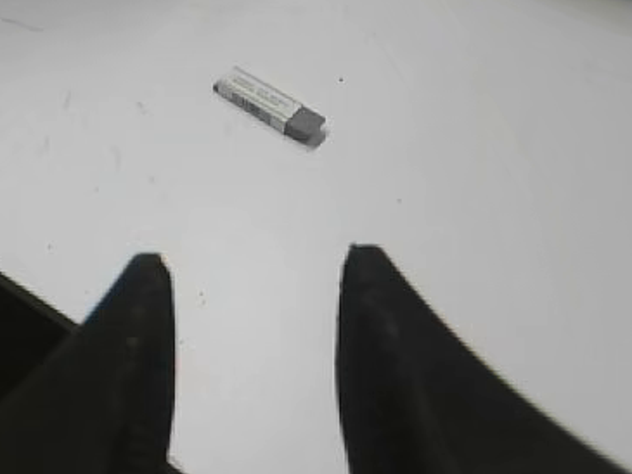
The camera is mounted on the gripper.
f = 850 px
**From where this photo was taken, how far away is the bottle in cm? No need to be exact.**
I can't tell, because I don't see any bottle.

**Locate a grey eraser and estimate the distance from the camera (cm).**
column 269, row 104, 42 centimeters

